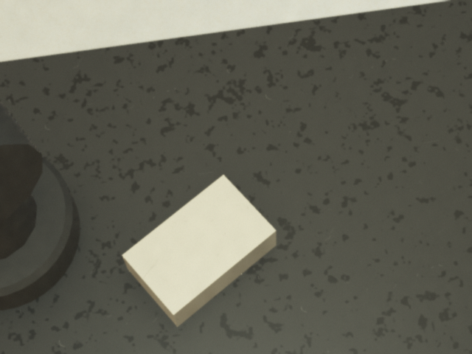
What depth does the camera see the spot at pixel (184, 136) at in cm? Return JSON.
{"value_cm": 72.7}
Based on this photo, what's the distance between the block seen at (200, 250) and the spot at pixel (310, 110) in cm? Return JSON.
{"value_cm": 13.8}
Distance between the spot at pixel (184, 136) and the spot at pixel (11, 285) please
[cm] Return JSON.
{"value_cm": 16.2}
